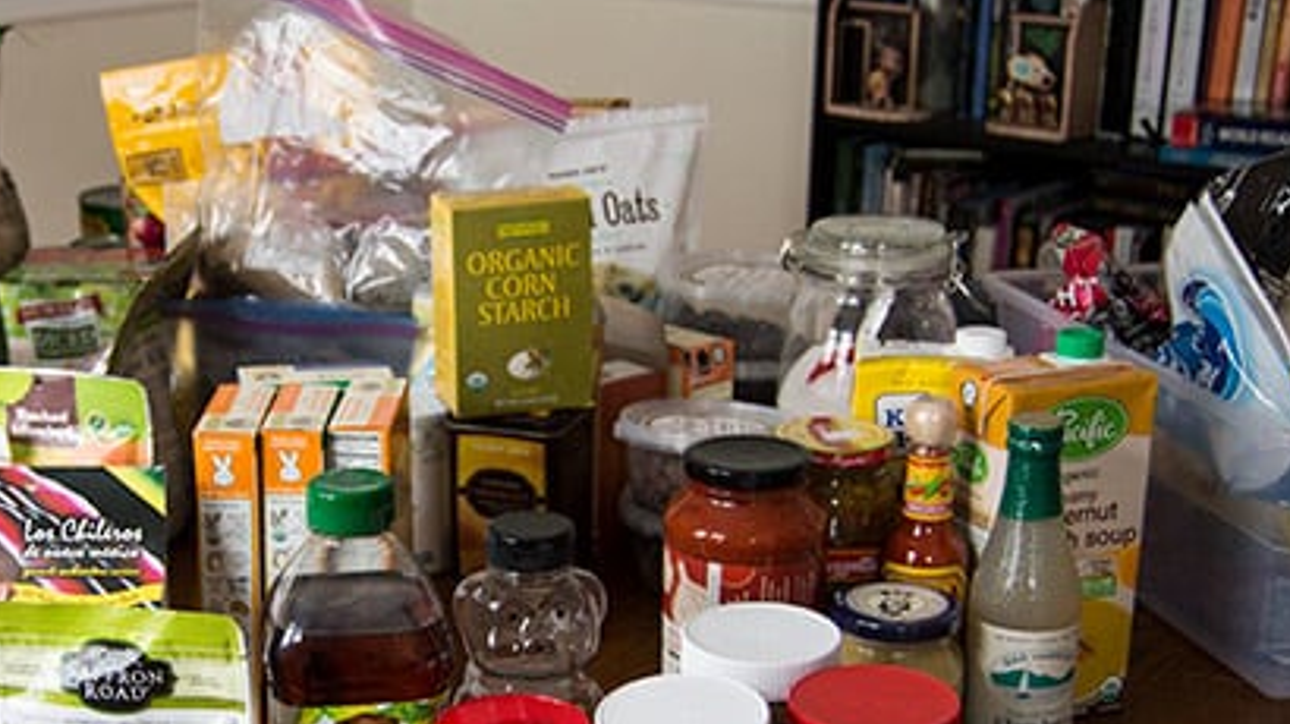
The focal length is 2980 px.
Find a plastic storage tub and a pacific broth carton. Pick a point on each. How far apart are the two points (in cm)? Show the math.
Plastic storage tub: pixel (1278, 533), depth ~ 156.2 cm
Pacific broth carton: pixel (1087, 486), depth ~ 151.8 cm
Offset in the image plane ~ 11.4 cm
Depth offset = 156.2 - 151.8 = 4.4 cm
Straight-line distance = sqrt(offset in the image plane**2 + depth offset**2) = sqrt(11.4**2 + 4.4**2) = 12.2 cm
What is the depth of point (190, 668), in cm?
135.2
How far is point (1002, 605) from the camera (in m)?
1.462
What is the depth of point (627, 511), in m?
1.723
